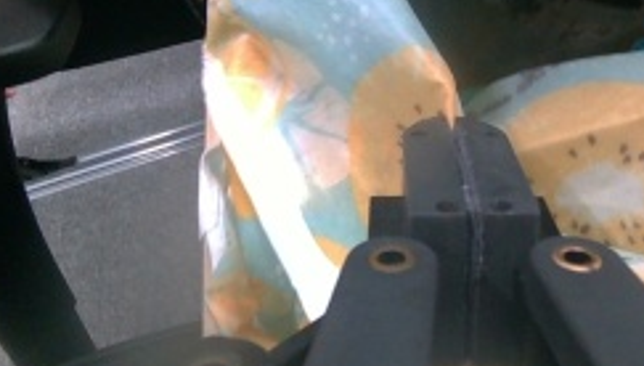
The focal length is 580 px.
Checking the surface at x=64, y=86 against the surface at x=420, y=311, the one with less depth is the surface at x=420, y=311.
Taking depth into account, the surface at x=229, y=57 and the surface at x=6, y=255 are 13 inches apart.
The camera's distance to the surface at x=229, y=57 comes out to 6 inches.
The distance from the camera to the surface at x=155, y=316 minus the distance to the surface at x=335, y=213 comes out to 37 inches.
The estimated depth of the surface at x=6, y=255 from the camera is 16 inches.
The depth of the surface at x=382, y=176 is 5 inches.
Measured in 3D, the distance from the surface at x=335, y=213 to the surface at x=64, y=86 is 67 inches.
